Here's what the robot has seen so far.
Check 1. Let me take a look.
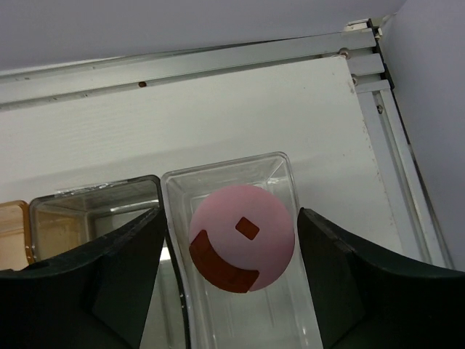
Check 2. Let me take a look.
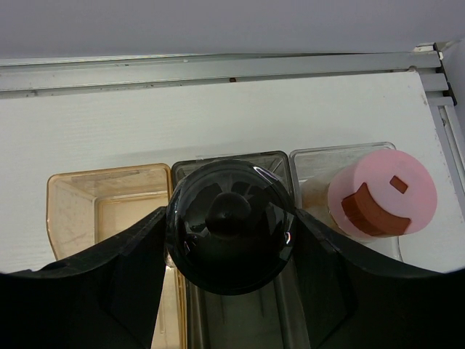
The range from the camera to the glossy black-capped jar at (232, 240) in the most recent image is 125mm.
